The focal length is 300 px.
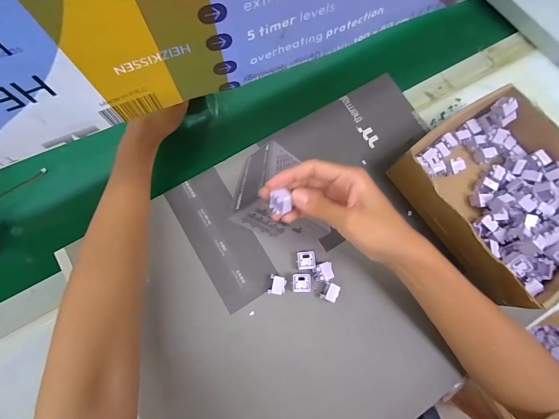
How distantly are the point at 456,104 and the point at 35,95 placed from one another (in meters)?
0.478

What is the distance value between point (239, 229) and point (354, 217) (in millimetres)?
161

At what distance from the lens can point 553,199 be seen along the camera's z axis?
347 mm

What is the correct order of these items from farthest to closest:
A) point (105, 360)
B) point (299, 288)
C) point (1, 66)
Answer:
point (299, 288)
point (105, 360)
point (1, 66)

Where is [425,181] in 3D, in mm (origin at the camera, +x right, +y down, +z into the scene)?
(162, -31, 326)

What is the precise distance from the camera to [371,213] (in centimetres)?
26.2

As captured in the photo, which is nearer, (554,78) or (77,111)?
(77,111)

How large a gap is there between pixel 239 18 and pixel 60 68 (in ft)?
0.248

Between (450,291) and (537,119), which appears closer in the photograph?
(450,291)

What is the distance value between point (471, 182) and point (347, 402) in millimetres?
310

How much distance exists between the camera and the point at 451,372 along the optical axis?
0.344 m

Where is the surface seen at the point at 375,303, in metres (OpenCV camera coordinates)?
(0.111, 0.108, 0.347)

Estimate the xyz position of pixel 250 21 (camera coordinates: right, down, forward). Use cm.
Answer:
(-1.3, -8.5, 13.2)

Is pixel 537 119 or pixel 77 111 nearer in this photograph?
pixel 77 111

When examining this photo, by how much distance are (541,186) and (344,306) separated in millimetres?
273

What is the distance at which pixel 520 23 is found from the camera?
18.10 inches

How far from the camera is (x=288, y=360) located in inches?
13.27

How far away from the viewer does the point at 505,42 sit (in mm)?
465

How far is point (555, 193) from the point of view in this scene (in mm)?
343

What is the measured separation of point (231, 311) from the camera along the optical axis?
0.347m

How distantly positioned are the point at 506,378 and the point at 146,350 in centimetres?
36.5

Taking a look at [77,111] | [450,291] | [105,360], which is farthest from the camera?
[450,291]

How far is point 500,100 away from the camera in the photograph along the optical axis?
365mm
